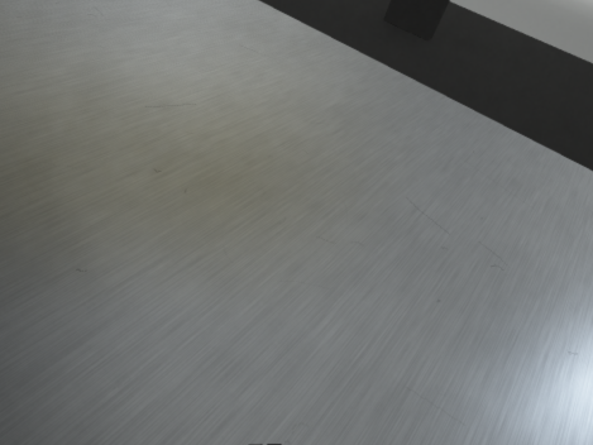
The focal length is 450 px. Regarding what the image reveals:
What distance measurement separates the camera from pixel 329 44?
1.595ft

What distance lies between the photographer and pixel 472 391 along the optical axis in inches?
8.31

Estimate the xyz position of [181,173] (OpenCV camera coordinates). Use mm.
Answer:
(-70, -29, 269)

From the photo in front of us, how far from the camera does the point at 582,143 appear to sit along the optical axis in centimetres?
255.1

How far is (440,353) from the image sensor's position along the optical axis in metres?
0.222

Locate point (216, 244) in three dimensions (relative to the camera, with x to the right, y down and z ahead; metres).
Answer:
(-0.042, 0.012, 0.235)

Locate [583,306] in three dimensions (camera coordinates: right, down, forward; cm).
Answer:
(16.7, 5.0, 27.9)

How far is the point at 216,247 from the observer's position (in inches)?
9.19

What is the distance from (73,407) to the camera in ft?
0.512

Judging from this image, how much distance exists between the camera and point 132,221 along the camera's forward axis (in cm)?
23.0

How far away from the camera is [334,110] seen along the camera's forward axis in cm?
38.0

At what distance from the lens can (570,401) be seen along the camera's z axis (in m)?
0.223
